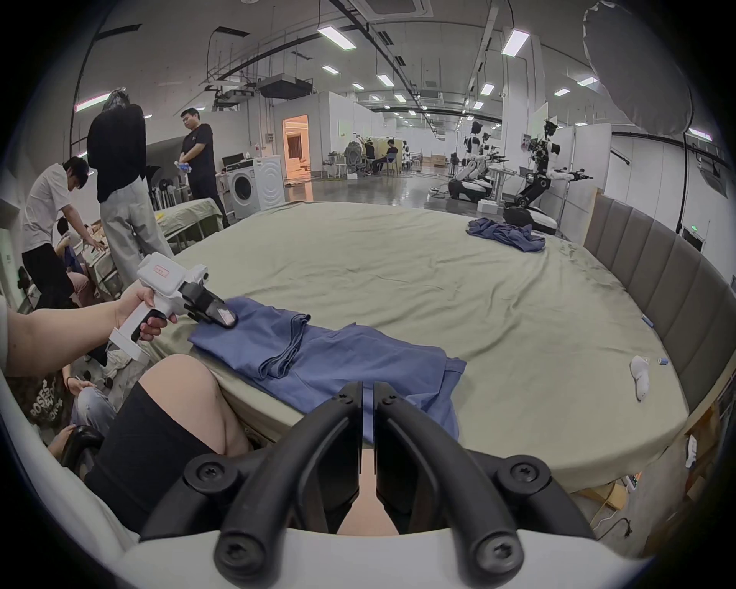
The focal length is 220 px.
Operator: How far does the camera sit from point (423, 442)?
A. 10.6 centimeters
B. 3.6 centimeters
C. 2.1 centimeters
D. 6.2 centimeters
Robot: D
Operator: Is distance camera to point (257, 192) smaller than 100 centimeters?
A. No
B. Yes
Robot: A
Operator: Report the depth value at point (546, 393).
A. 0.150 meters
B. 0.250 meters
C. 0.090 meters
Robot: B
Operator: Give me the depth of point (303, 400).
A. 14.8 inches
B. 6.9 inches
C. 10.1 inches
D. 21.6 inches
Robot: C
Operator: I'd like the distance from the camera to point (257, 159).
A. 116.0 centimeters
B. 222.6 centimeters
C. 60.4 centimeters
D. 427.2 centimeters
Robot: B
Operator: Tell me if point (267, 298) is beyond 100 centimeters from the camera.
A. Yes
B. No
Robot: B
